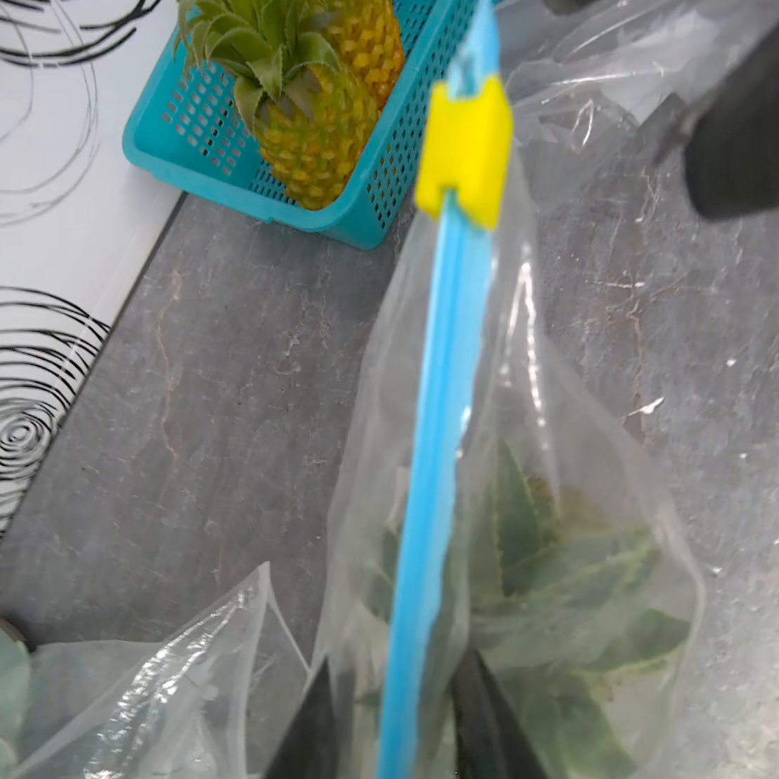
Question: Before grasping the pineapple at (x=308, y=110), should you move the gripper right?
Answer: no

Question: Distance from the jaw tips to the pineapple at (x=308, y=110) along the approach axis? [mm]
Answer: The fingertips would come level with the pineapple at (x=308, y=110) after a forward move of 293 mm.

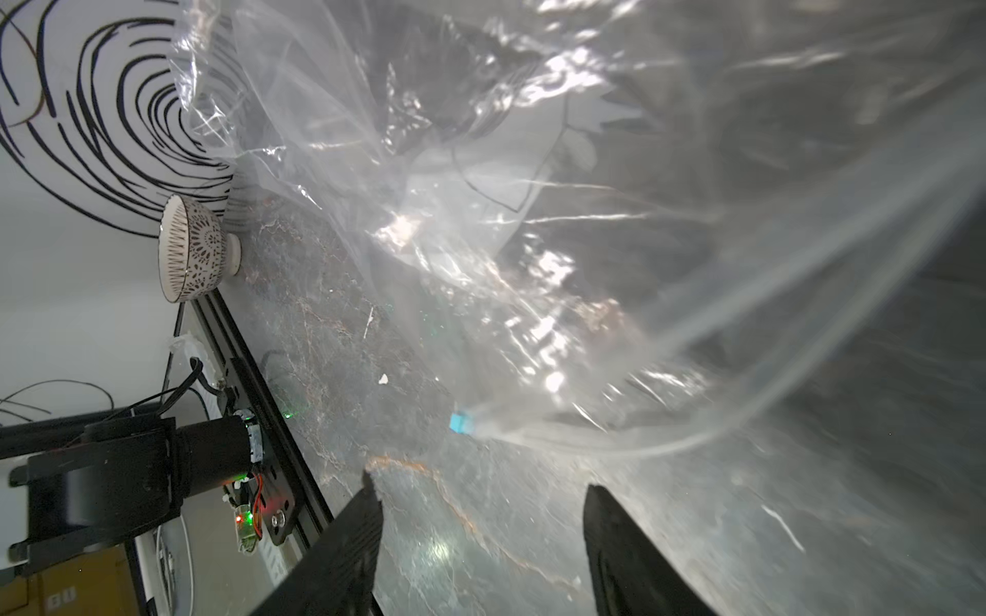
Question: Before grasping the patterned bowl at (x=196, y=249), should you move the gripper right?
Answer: no

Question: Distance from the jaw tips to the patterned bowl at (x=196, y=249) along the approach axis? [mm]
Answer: The fingertips would come level with the patterned bowl at (x=196, y=249) after a forward move of 285 mm.

